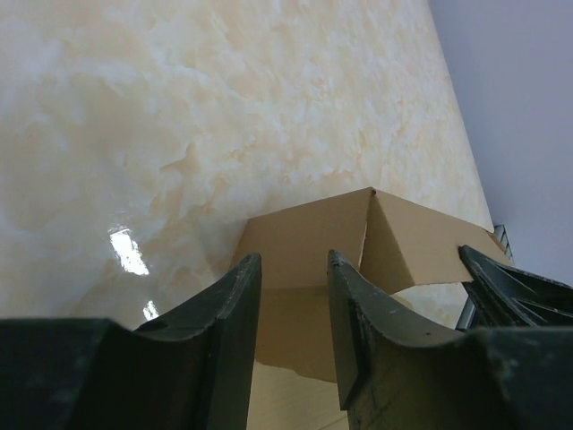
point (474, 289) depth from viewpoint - 20.0 cm.
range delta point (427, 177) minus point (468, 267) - 27.9 cm.
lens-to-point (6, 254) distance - 13.2 cm.
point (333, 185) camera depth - 30.5 cm.
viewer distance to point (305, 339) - 17.1 cm.
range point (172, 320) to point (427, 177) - 46.2 cm.
